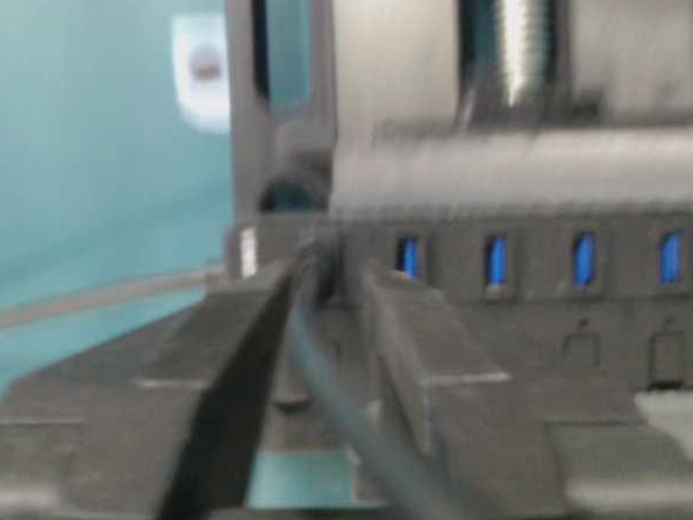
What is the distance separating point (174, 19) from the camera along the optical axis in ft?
0.757

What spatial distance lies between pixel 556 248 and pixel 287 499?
0.122 m

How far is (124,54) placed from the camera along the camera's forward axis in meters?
0.231

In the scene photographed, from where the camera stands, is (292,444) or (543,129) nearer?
(543,129)

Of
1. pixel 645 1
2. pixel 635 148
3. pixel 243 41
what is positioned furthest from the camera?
pixel 243 41

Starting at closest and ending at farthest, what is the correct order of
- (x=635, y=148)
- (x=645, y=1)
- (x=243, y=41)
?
1. (x=635, y=148)
2. (x=645, y=1)
3. (x=243, y=41)

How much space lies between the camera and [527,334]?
18.2cm

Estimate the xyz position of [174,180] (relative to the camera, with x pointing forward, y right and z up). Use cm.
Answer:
(23.4, -5.3, 2.5)

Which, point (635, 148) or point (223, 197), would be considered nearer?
point (635, 148)

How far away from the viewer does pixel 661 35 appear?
0.668ft

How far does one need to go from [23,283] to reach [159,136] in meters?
0.063

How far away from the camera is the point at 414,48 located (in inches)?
8.02

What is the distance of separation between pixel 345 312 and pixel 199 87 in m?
0.094

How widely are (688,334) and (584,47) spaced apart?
0.263 feet

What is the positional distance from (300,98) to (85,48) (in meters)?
0.068

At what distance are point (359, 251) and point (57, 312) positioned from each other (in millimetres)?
85

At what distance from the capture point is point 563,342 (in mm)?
182

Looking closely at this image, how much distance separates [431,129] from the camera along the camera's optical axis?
183 millimetres

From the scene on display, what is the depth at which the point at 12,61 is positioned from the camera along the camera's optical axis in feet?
0.758

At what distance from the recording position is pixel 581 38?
20.4 centimetres

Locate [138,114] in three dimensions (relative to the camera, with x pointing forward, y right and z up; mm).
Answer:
(233, -64, 45)

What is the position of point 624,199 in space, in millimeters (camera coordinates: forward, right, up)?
(181, 66, 14)

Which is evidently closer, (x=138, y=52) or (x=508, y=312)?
(x=508, y=312)
